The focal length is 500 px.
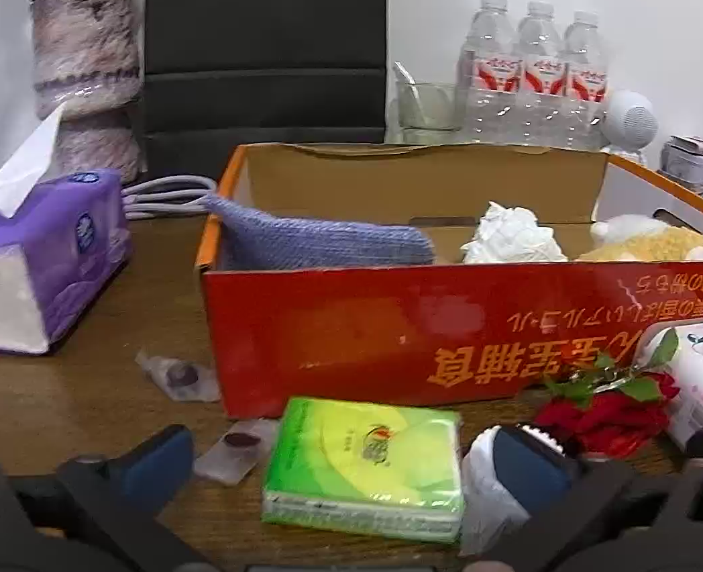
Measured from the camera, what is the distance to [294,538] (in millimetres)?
154

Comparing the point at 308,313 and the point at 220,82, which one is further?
the point at 220,82

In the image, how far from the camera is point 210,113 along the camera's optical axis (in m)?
0.48

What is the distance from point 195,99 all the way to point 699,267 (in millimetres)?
463

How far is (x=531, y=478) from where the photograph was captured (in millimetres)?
112

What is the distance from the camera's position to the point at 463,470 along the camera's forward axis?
168mm

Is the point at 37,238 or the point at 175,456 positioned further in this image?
the point at 37,238

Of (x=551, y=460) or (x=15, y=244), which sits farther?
(x=15, y=244)

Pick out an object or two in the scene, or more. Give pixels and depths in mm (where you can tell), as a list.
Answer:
- box [414,327]: 189 mm
- yellow plush [655,246]: 235 mm
- green tissue pack [365,469]: 158 mm
- white cap [488,461]
- white wad [511,236]: 322 mm
- purple cloth [320,243]: 181 mm

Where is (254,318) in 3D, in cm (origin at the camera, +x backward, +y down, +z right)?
(-17.8, 1.2, -3.5)

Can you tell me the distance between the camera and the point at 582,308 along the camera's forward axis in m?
0.20

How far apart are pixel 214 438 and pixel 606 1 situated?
0.70 metres

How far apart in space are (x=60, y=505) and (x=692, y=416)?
0.21 meters

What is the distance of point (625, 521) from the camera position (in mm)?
77

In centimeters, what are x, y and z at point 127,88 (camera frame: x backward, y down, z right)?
(-48.7, -22.1, -24.6)

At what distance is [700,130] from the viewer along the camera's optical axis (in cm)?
62.4

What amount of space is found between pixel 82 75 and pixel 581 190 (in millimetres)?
515

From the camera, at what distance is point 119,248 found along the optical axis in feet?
1.08
